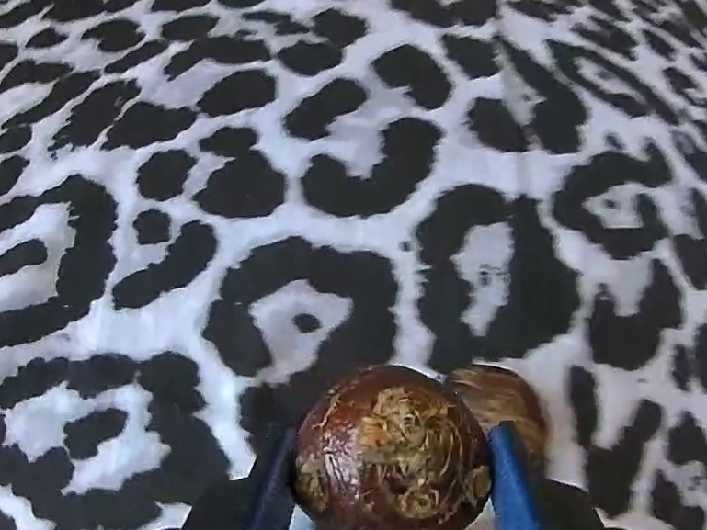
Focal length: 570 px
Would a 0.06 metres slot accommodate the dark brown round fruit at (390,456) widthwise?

Yes.

